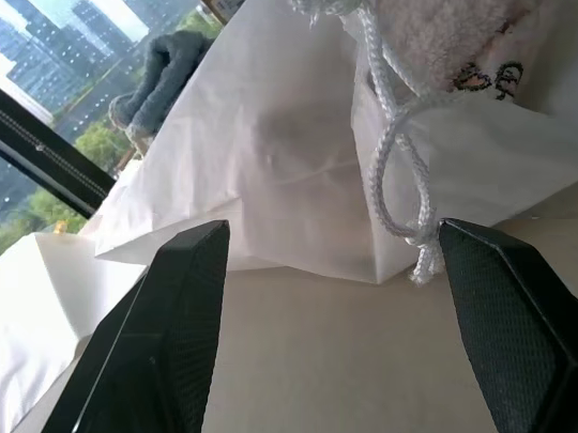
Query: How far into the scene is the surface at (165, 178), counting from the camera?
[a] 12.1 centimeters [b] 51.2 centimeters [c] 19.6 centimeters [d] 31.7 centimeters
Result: [c] 19.6 centimeters
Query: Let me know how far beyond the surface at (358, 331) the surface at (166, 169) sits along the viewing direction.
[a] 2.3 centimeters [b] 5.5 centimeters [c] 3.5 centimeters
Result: [b] 5.5 centimeters
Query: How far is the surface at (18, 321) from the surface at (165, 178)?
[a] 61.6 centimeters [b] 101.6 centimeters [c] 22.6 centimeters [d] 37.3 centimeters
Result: [c] 22.6 centimeters
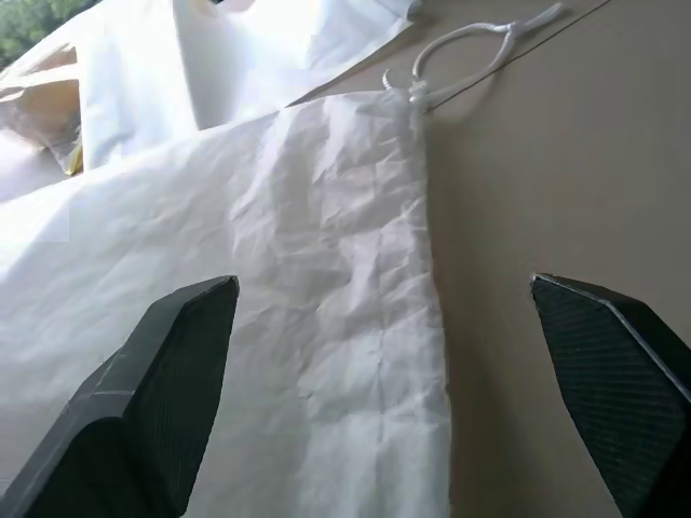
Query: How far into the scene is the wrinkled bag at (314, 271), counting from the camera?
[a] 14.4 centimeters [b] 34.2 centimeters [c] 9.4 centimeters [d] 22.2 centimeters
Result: [a] 14.4 centimeters
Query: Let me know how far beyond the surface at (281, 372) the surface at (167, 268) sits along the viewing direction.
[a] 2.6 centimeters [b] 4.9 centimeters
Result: [a] 2.6 centimeters
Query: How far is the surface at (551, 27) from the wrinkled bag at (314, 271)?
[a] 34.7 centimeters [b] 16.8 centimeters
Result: [b] 16.8 centimeters
